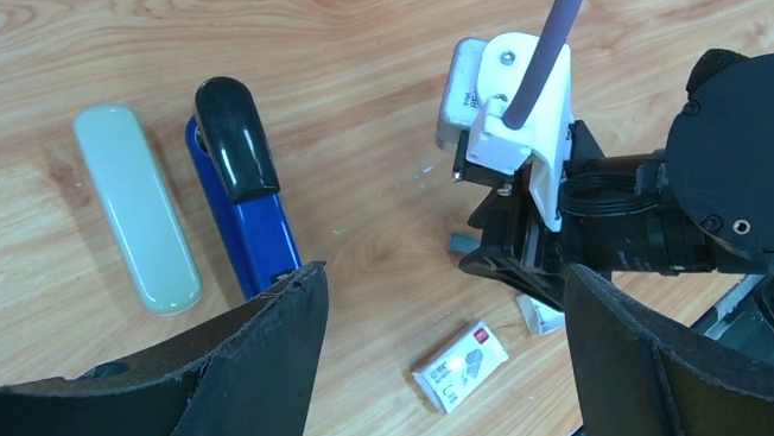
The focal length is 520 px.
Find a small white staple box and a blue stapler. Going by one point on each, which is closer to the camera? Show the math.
Small white staple box: pixel (456, 370), depth ≈ 31.4 cm
Blue stapler: pixel (224, 136), depth ≈ 24.7 cm
Compare the depths: 24.7 < 31.4
Closer: blue stapler
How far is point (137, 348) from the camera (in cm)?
26.4
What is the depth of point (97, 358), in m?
0.26
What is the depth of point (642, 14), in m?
0.51
